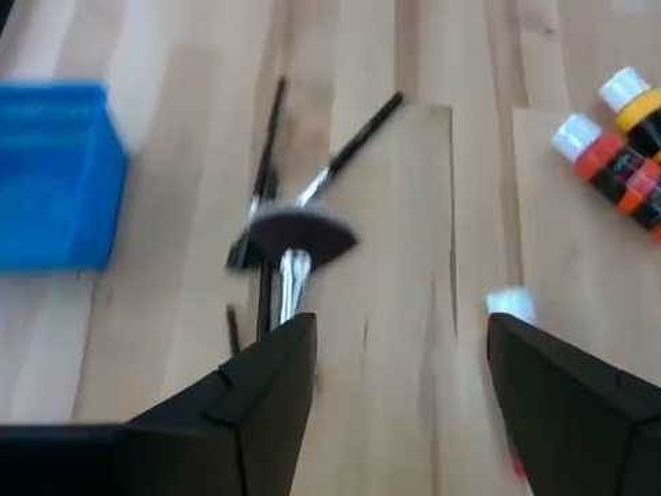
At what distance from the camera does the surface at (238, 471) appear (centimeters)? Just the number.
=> 5.9
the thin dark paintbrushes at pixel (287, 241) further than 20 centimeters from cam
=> Yep
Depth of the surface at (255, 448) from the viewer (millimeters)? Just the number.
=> 65
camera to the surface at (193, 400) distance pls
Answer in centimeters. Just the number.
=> 6.5
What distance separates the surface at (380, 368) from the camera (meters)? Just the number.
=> 0.265
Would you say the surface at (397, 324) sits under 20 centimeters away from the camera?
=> Nope
